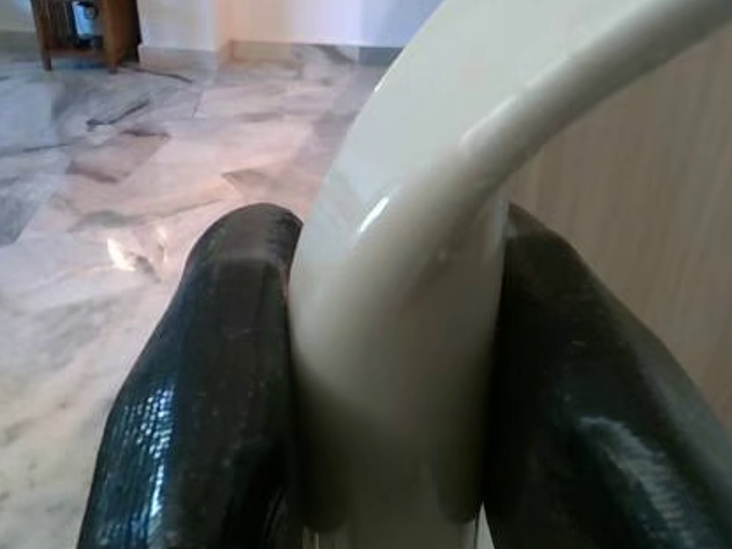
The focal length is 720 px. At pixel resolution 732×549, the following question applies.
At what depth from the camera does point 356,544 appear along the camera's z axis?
2.97 inches

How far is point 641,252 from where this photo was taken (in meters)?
0.809

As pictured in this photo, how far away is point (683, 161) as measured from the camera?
741mm

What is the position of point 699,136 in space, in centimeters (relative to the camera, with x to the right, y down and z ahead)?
(32.0, -13.5, 72.1)

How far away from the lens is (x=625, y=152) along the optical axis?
749 mm

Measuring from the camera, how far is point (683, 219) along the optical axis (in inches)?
30.61

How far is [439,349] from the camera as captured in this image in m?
0.063

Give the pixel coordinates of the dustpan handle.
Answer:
(504, 132)

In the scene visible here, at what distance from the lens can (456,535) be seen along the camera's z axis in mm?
78

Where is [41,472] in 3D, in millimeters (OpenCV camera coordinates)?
(-481, 294, 1022)

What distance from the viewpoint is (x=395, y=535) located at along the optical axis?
7.6cm
